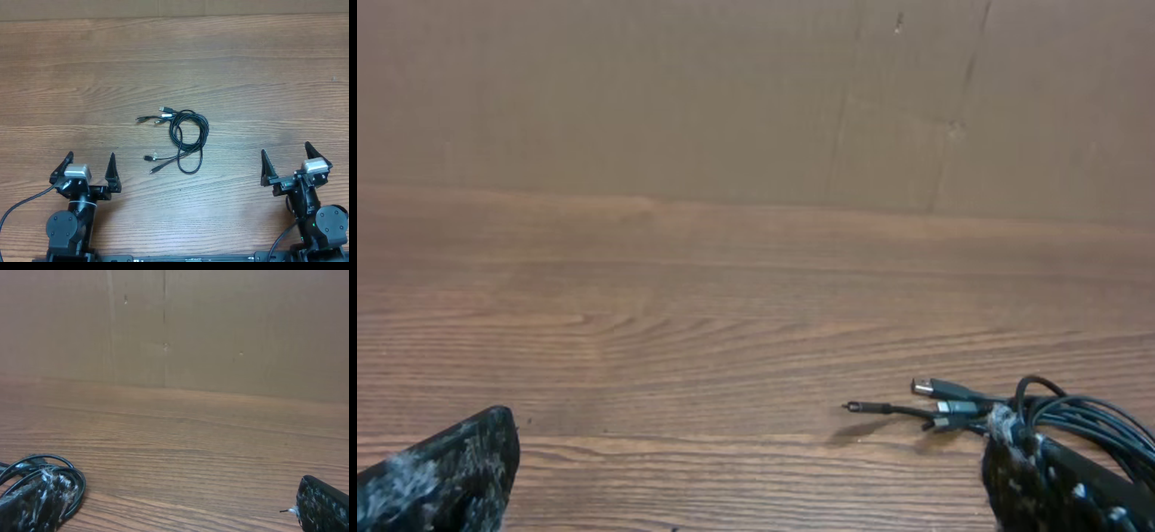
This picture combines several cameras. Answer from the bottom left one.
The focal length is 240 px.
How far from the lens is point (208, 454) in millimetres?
392

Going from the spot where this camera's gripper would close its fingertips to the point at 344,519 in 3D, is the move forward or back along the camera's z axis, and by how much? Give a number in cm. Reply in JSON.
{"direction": "back", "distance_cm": 2.6}

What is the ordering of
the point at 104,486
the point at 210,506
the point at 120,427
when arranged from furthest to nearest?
the point at 120,427 → the point at 104,486 → the point at 210,506

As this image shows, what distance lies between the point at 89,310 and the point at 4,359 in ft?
1.09

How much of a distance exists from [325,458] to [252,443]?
11.7 centimetres

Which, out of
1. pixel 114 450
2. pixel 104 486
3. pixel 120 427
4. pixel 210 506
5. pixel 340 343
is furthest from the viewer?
pixel 340 343

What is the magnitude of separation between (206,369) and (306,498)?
0.52m

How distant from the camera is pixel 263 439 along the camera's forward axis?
425 mm

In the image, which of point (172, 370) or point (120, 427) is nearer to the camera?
point (120, 427)

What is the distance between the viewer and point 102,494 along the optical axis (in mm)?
324

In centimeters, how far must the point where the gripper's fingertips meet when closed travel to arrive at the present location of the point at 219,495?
24.5

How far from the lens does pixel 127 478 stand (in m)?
0.35

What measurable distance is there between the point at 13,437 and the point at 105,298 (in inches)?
14.44

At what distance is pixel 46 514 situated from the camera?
0.08 meters

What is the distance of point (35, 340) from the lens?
0.67 metres

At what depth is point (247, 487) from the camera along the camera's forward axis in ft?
1.07

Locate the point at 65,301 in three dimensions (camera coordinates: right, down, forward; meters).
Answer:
(-0.275, -0.254, 0.604)

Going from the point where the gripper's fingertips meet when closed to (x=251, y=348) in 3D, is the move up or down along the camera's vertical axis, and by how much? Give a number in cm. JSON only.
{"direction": "up", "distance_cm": 15.8}

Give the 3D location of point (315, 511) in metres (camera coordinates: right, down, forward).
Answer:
(0.051, 0.040, 0.083)

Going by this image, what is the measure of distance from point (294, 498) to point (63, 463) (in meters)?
0.34

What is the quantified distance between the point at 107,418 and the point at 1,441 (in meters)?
0.19

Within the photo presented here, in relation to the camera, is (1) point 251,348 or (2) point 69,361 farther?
(2) point 69,361

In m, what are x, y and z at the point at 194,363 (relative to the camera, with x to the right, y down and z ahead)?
(0.053, -0.095, 0.596)

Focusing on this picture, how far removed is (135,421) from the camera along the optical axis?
0.49 meters

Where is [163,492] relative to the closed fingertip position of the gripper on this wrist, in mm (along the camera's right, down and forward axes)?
(-18, 91, 227)

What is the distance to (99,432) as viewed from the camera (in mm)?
456

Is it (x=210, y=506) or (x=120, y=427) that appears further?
(x=120, y=427)
